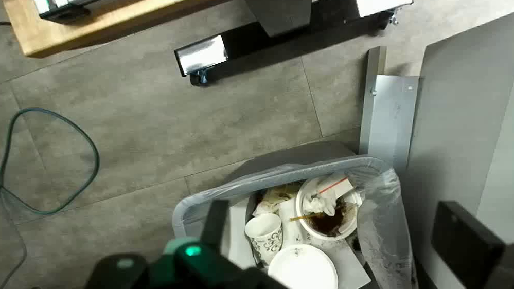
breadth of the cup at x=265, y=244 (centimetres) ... 8.1
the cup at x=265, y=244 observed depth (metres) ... 0.882
